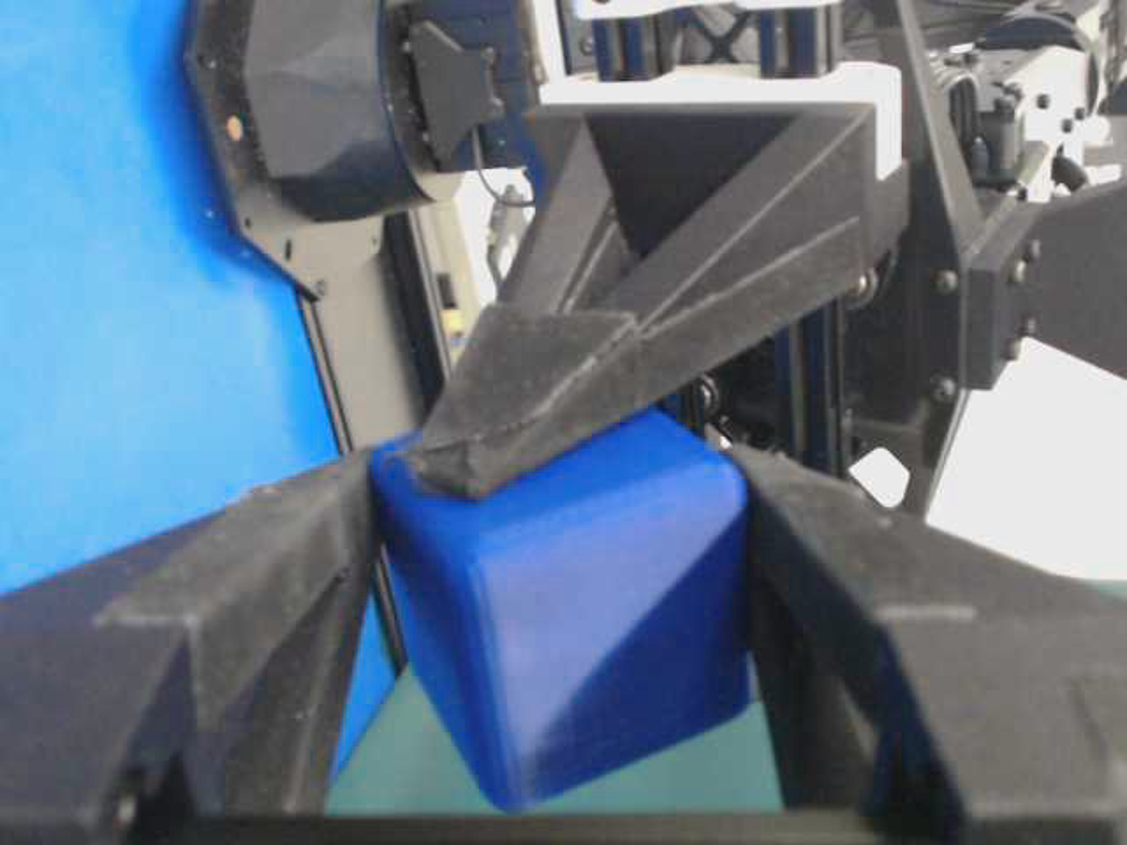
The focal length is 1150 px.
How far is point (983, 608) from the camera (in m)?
0.10
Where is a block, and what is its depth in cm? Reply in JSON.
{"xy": [573, 606], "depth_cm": 13.2}
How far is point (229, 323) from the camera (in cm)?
56.7
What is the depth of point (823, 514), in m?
0.13
